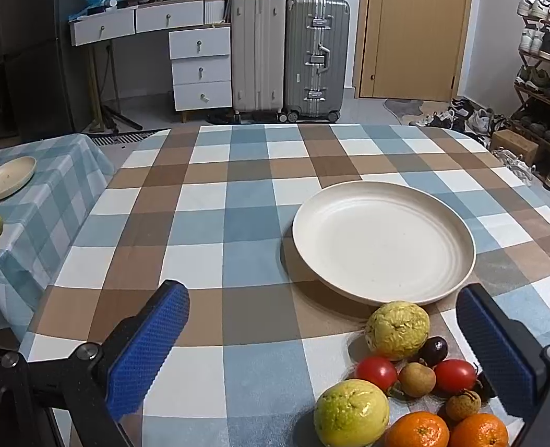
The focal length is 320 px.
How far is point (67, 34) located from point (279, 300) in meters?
2.343

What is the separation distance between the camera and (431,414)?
0.194 m

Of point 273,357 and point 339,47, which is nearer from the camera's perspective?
point 273,357

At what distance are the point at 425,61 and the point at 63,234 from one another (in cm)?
310.5

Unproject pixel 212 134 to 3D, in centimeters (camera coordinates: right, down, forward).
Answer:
(-14.1, -19.3, 68.3)

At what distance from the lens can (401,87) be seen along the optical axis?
2.689 metres

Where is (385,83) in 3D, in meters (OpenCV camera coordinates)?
(1.005, -1.296, 2.655)

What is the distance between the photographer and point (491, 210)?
44.6 centimetres

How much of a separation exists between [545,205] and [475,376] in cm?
44.2

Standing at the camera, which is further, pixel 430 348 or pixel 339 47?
pixel 339 47

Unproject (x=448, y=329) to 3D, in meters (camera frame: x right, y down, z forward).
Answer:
(0.178, 0.118, 0.292)

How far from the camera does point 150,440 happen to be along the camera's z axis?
21.4 centimetres

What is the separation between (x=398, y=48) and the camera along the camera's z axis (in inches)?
96.32

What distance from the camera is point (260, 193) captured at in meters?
0.498

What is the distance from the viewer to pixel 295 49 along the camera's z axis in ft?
5.736

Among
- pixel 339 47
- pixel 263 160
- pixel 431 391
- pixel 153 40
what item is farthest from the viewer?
pixel 153 40

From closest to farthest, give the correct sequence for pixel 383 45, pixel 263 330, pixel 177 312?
pixel 177 312, pixel 263 330, pixel 383 45

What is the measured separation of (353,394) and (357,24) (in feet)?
9.297

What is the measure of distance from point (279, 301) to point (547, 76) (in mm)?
2210

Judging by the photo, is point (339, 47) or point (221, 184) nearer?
point (221, 184)

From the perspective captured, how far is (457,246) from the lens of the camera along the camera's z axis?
372 mm

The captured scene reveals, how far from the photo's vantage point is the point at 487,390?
8.46 inches

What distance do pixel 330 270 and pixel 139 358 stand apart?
0.304 m
